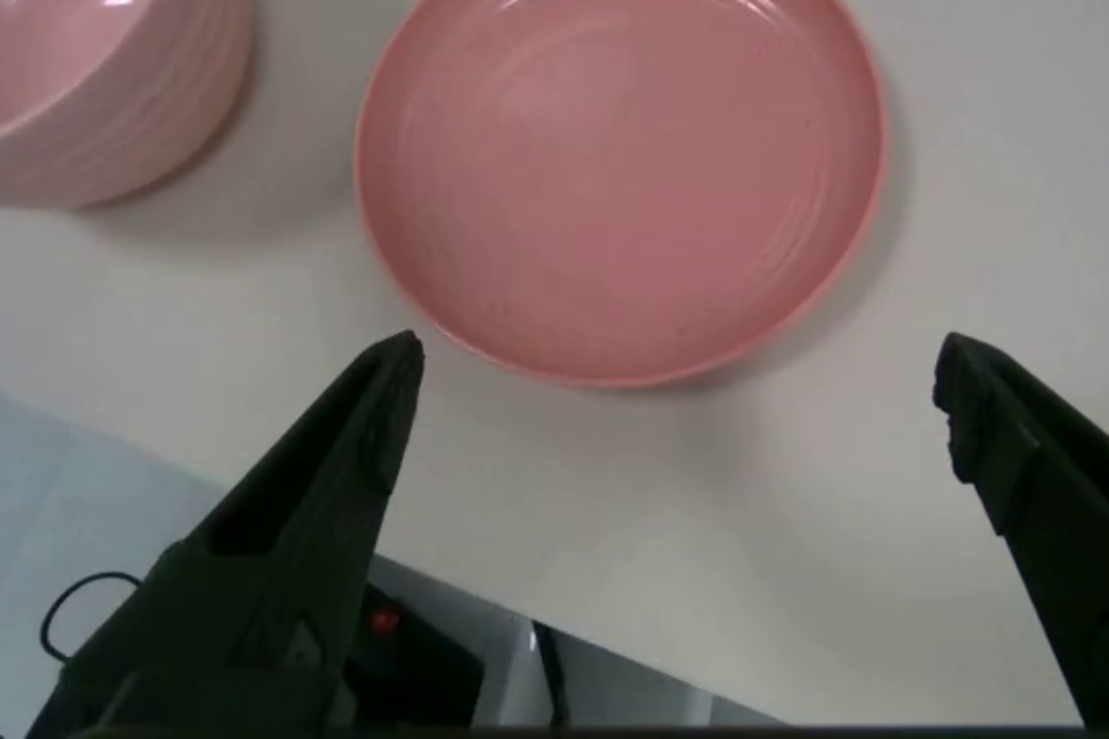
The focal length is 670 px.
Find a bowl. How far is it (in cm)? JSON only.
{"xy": [621, 154], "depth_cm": 23.9}
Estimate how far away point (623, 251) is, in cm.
23.1
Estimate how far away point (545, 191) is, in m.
0.239
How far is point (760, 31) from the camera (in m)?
0.226
